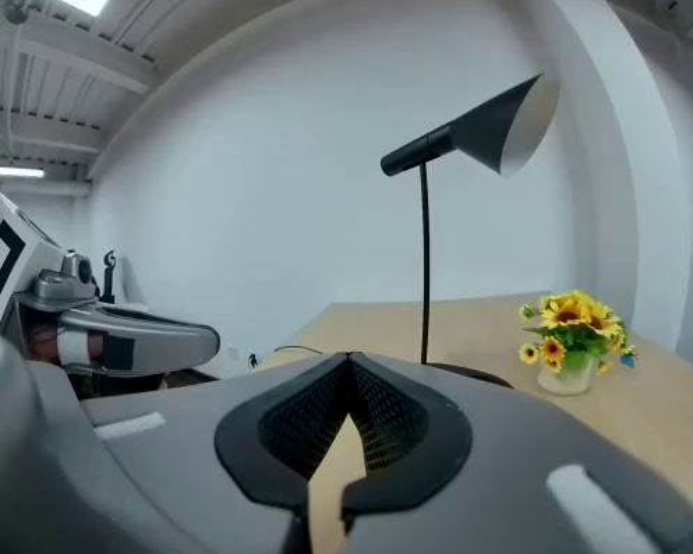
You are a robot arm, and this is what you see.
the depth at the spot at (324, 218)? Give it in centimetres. 91.4
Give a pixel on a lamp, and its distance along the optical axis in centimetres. (478, 129), 18.6cm
